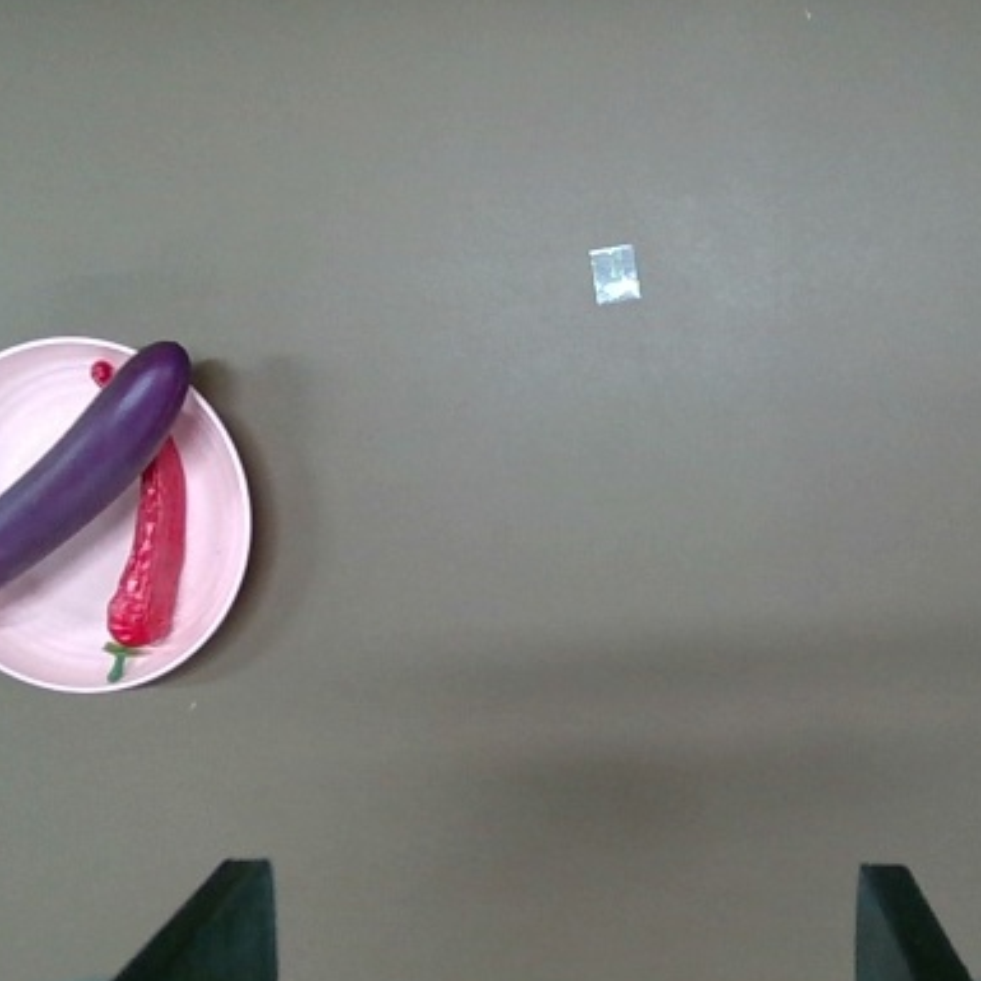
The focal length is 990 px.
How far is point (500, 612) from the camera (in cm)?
56.3
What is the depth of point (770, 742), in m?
0.560
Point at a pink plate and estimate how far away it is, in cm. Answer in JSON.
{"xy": [44, 633], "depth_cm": 57.2}
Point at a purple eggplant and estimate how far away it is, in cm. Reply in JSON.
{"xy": [123, 429], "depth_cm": 50.7}
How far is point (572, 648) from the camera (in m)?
0.562
